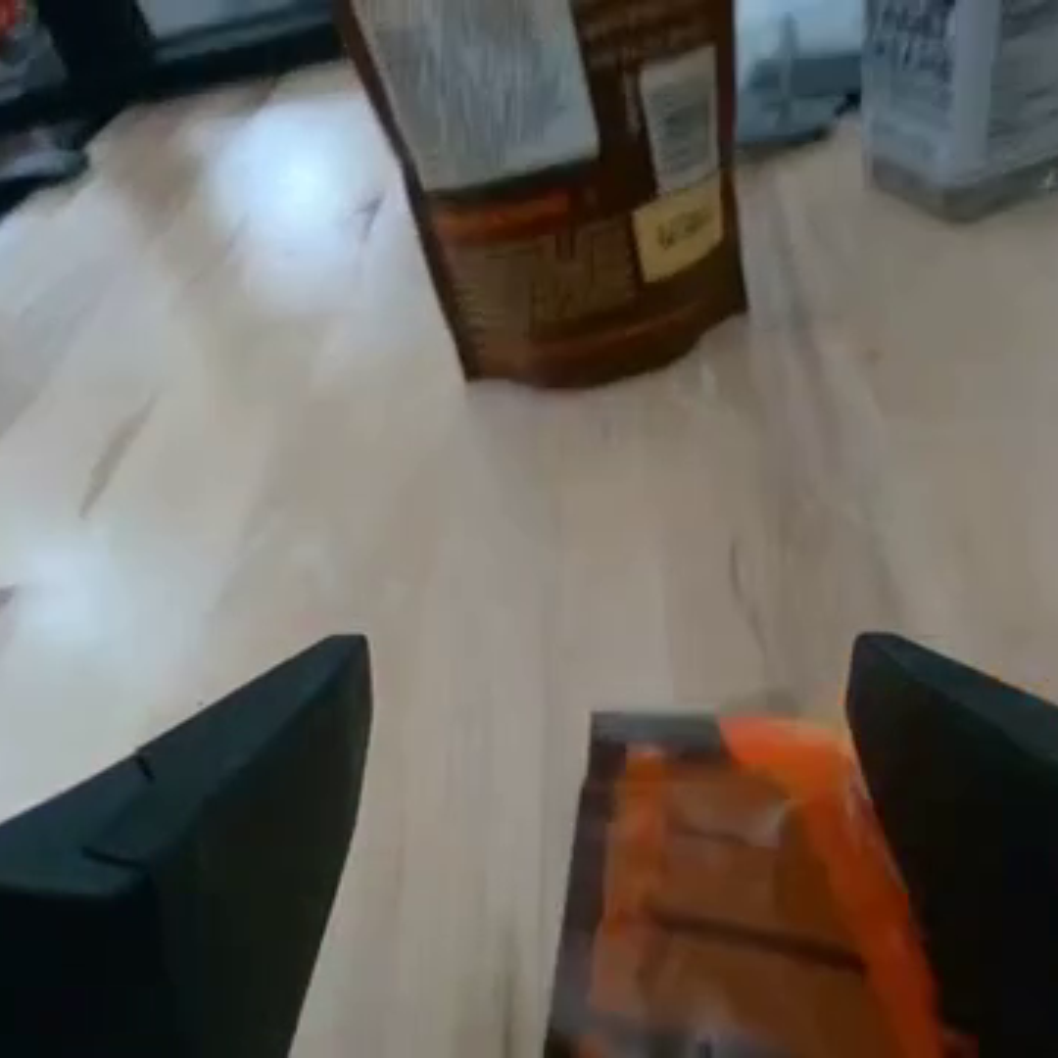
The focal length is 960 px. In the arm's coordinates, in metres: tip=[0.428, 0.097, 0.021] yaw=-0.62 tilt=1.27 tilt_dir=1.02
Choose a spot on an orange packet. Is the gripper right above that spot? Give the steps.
Orange packet: pixel (771, 880)
Spot straight below the gripper: (660, 844)
Offset right in the image ≈ 0.013 m
Offset up in the image ≈ -0.017 m
Image right, in the arm's axes = (cos(yaw), sin(yaw)) = (cos(-0.62), sin(-0.62)) = (0.814, -0.581)
Image up, in the arm's axes = (-sin(yaw), cos(yaw)) = (0.581, 0.814)
Move = offset right * image right + offset up * image up = 0.013 * (0.814, -0.581) + (-0.017) * (0.581, 0.814) = (0.001, -0.021) m
Goal = tip + move = (0.428, 0.097) + (0.001, -0.021) = (0.429, 0.076) m
Length of the move = sqrt(0.001^2 + (-0.021)^2) = 0.021 m
Lined up (within 0.02 m)? 0.021 >= 0.02, so no
